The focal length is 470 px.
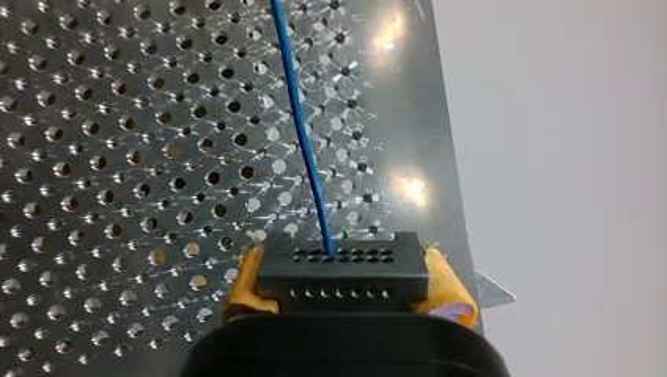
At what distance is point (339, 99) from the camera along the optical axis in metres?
0.290

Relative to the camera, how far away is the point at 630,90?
335 millimetres

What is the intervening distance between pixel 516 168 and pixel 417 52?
0.348 feet

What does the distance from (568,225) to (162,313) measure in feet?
0.906

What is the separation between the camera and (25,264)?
268 mm

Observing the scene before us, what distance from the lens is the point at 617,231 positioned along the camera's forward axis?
0.342 m

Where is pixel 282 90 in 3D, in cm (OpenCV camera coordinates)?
(-3.2, -6.7, 28.4)

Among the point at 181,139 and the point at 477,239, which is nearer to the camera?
the point at 181,139

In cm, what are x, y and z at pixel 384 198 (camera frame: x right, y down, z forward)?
(3.1, -0.2, 29.8)

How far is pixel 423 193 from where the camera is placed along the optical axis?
0.989ft

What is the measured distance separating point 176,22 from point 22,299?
0.591 ft

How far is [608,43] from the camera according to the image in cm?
33.0

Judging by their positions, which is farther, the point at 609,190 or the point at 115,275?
the point at 609,190

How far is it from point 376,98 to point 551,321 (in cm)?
20.2

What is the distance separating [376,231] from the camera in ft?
0.980

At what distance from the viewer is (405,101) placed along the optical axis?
296 mm

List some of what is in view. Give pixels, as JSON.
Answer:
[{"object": "blue cable", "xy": [304, 132]}, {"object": "black connector", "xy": [342, 264]}]
